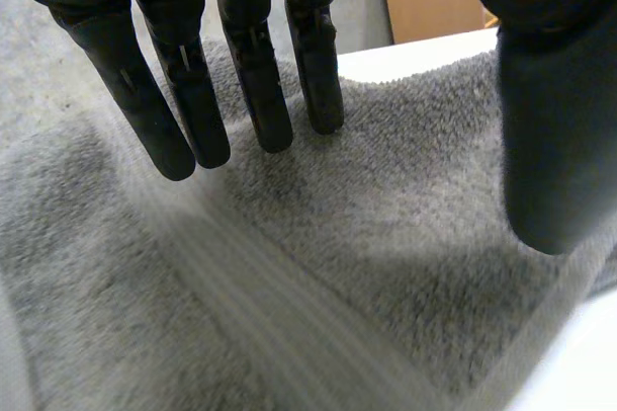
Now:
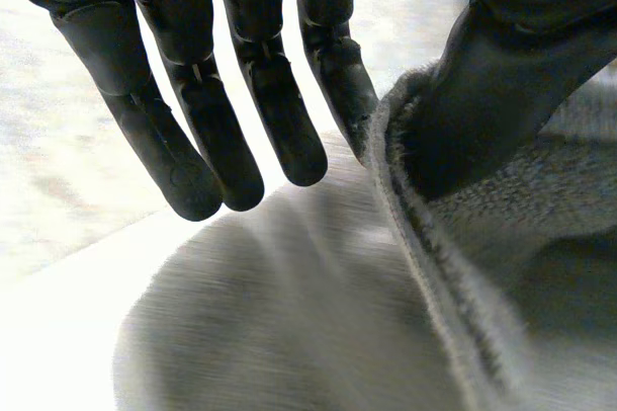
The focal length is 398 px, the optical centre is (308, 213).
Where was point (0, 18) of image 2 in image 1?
out of view
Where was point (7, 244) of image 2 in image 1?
out of view
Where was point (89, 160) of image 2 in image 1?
out of view
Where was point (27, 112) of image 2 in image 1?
out of view
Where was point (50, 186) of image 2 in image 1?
out of view
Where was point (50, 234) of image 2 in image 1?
out of view
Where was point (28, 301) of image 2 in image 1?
out of view
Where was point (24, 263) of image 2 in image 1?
out of view
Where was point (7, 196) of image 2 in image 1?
out of view
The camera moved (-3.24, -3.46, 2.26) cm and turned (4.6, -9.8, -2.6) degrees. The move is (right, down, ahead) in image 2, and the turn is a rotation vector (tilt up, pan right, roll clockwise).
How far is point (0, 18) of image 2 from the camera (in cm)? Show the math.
In image 1: out of view, so can't triangulate
Depth: about 51.7 cm
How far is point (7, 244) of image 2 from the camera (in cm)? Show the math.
In image 1: out of view, so can't triangulate
Depth: about 54.2 cm
